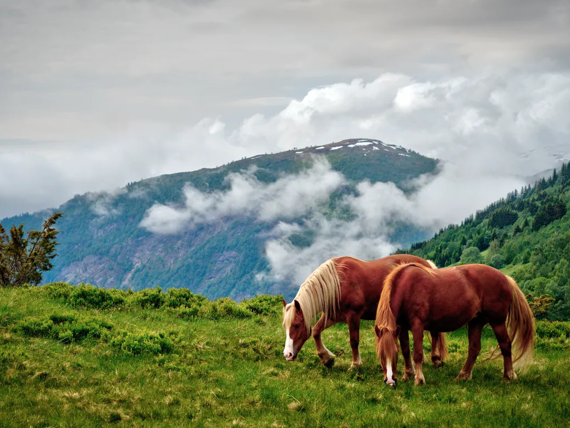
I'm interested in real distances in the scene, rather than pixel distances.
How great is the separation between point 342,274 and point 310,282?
1014 mm

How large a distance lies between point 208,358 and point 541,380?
878 centimetres

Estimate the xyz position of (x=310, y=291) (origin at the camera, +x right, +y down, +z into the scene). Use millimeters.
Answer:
(739, 2213, 14585)

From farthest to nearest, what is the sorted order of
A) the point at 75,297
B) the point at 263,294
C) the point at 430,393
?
the point at 263,294 → the point at 75,297 → the point at 430,393

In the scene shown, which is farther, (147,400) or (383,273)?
(383,273)

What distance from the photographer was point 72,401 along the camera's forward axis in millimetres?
10830

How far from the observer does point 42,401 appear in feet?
35.2

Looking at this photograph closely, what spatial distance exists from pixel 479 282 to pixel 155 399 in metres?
8.54

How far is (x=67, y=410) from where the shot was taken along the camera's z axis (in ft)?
34.1

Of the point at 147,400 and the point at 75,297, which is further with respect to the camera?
the point at 75,297

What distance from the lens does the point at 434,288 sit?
13088 mm

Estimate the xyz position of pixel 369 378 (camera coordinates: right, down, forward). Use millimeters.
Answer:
(2210, 4302, 13330)

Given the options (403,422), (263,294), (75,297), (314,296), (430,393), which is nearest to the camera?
(403,422)

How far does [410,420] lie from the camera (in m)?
10.2

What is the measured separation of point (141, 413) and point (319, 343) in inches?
228

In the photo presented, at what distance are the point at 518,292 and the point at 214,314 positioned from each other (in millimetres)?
10972

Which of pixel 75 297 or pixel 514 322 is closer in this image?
pixel 514 322

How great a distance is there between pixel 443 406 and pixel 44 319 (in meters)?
11.6

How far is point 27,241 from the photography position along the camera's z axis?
3206 cm

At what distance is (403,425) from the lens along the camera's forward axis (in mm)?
10002

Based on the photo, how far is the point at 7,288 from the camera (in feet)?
68.2

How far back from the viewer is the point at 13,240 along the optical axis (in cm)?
3074

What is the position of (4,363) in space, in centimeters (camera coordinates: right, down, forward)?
(-671, 357, 1216)
